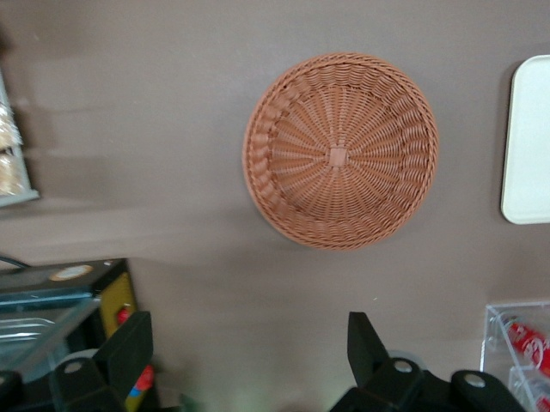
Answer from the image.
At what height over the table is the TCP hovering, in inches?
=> I'd estimate 16.3 inches.
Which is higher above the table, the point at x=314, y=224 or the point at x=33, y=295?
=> The point at x=33, y=295 is higher.
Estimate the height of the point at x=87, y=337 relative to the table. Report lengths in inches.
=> Its height is 5.3 inches.
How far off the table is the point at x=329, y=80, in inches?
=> Its height is 1.1 inches.
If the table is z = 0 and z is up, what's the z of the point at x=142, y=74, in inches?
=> It's 0.0 inches up.
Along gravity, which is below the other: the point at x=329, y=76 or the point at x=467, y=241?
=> It's the point at x=467, y=241.
